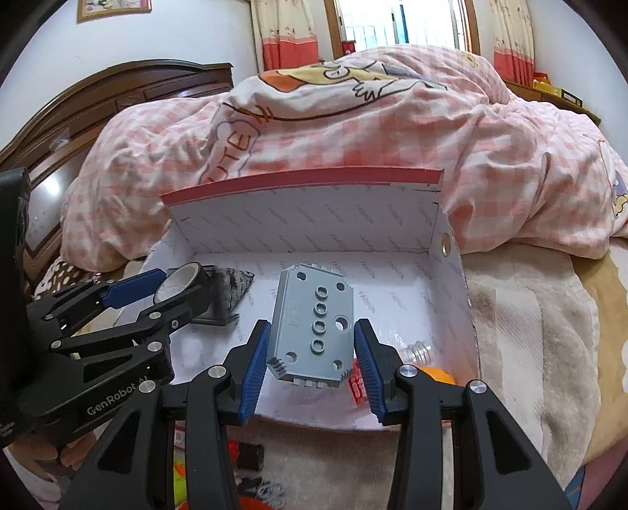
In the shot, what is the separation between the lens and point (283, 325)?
111mm

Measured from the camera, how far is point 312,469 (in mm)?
114

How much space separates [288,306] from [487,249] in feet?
0.713

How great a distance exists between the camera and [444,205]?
0.189 meters

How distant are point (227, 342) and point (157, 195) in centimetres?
21.6

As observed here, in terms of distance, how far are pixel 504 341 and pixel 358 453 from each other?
145 millimetres

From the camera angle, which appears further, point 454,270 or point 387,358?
point 454,270

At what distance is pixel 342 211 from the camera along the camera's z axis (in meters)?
0.204

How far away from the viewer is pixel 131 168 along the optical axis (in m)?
0.244

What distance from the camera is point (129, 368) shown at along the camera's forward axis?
6.7cm

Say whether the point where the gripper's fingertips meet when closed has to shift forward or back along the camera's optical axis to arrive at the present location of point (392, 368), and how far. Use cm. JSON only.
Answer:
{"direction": "back", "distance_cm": 5.0}

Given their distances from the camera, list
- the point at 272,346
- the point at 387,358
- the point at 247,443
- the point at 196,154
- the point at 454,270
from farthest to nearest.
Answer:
the point at 196,154 > the point at 454,270 > the point at 247,443 > the point at 272,346 > the point at 387,358

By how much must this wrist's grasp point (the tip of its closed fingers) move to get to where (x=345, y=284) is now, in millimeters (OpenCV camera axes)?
(17, -25, 8)

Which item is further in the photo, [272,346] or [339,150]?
[339,150]

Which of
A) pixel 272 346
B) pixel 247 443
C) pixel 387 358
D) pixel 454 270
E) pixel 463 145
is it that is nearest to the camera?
pixel 387 358

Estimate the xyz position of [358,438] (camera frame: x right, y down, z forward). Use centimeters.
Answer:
(2.9, 11.4, 12.6)

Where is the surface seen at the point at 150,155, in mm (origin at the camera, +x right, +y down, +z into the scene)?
(-225, -150, 250)

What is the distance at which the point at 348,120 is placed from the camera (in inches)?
8.14

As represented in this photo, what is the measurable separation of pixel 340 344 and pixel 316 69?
12.07 inches

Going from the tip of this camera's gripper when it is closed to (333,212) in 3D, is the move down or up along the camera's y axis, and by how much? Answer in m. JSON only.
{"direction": "up", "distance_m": 0.082}

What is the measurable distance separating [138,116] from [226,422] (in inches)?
18.26

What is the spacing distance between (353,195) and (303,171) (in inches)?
1.76

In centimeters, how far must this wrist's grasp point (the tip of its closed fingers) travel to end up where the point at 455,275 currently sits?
10.4

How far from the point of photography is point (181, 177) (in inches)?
10.43

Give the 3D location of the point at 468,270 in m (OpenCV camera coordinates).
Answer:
(0.157, 0.007, 0.210)

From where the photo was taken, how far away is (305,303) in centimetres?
12.1

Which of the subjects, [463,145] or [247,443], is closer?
[247,443]
